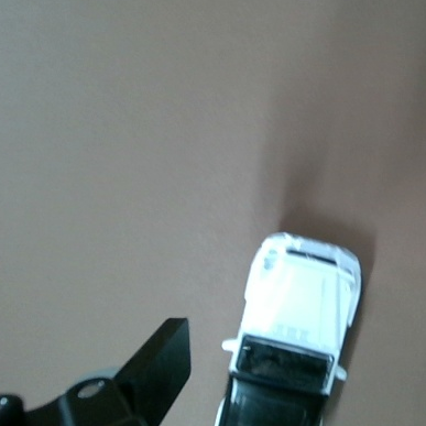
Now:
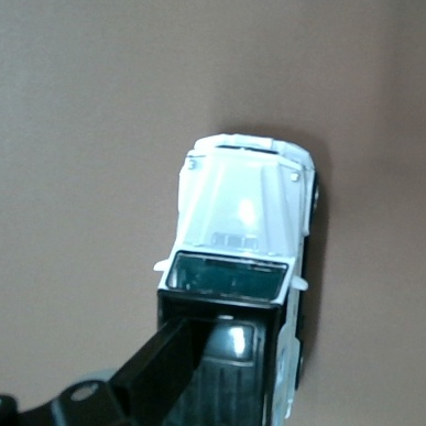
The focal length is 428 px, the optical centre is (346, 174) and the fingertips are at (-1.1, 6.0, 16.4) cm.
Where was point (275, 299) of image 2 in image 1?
[323, 389]
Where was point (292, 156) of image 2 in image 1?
[346, 266]
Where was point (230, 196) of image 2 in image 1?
[294, 296]
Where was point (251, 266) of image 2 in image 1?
[303, 356]
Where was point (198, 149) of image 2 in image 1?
[269, 248]
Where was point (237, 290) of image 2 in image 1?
[291, 375]
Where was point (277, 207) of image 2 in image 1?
[332, 310]
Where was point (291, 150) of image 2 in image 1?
[345, 259]
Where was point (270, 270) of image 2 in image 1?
[319, 360]
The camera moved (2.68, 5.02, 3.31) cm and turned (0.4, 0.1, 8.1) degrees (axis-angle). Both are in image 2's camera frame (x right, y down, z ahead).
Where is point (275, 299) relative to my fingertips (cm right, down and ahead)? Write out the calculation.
Same point in image 1: (323, 389)
Lens distortion: small
With the camera's turn undone = (323, 389) rotated by (-0.4, -0.1, -8.1) degrees = (353, 394)
Disparity in y = 394 − 299 = 95 px
Pixels from centre = 394 − 174 = 220 px
Depth = (focal length × move down − pixels from centre × move ahead) ÷ disparity = (428 × 5.02 − 220 × 3.31) ÷ 95 = (2148.56 − 728.2) ÷ 95 = 1420.36 ÷ 95 = 15.0 cm
Right of the camera = (x − centre x) × depth ÷ focal length = (275 − 346) × 15.0 ÷ 428 = -2.5 cm
Down from the camera = (y − centre y) × depth ÷ focal length = (299 − 174) × 15.0 ÷ 428 = 4.4 cm
From the fingertips = (right, down, depth) − fingertips = (-2.5, 4.4, 15.0) − (-1.1, 6.0, 16.4) = (-1.4, -1.6, -1.4) cm
Between the fingers? maybe
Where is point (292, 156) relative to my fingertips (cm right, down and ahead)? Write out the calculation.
Same point in image 1: (346, 266)
Lens distortion: small
With the camera's turn undone = (346, 266) rotated by (-0.4, -0.1, -8.1) degrees = (358, 268)
Disparity in y = 268 − 156 = 112 px
Pixels from centre = 268 − 174 = 94 px
Depth = (focal length × move down − pixels from centre × move ahead) ÷ disparity = (428 × 5.02 − 94 × 3.31) ÷ 112 = (2148.56 − 311.14) ÷ 112 = 1837.42 ÷ 112 = 16.4 cm
Right of the camera = (x − centre x) × depth ÷ focal length = (292 − 346) × 16.4 ÷ 428 = -2.1 cm
Down from the camera = (y − centre y) × depth ÷ focal length = (156 − 174) × 16.4 ÷ 428 = -0.7 cm
From the fingertips = (right, down, depth) − fingertips = (-2.1, -0.7, 16.4) − (-1.1, 6.0, 16.4) = (-1.0, -6.7, 0.0) cm
Between the fingers? no
